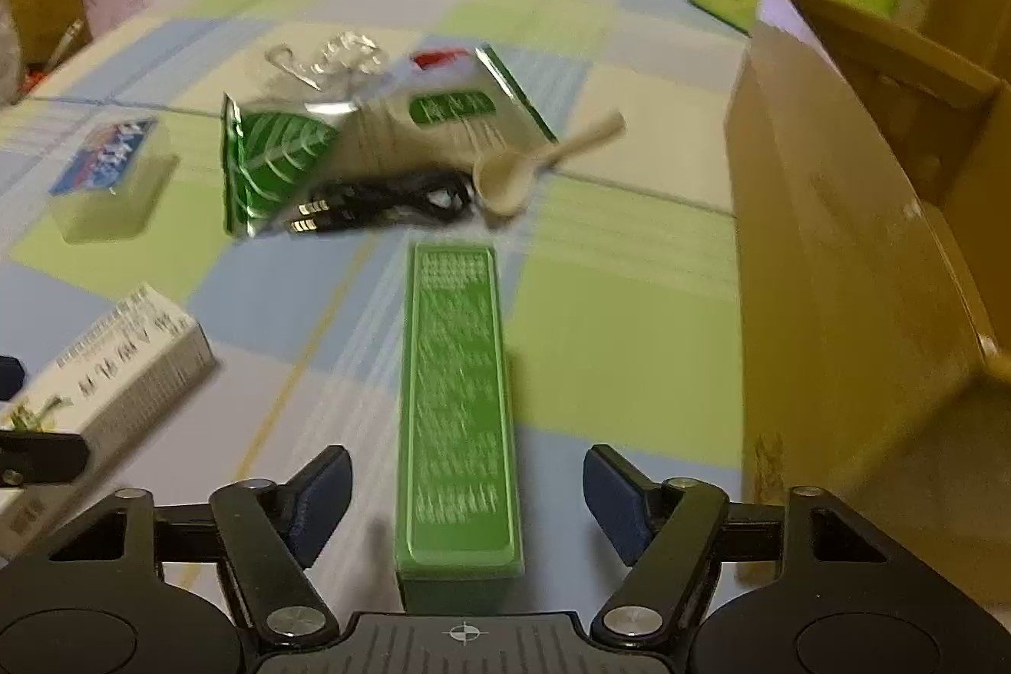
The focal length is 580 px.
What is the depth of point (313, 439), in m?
0.205
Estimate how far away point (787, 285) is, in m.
0.199
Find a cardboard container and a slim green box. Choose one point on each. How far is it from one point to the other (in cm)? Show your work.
Cardboard container: pixel (906, 203), depth ≈ 11.4 cm
Slim green box: pixel (458, 512), depth ≈ 10.2 cm
Difference in the image plane ≈ 13.3 cm
Depth difference = 11.4 - 10.2 = 1.2 cm
Total distance = √(difference in the image plane² + depth difference²) = √(13.3² + 1.2²) = 13.4 cm
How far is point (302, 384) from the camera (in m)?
0.221
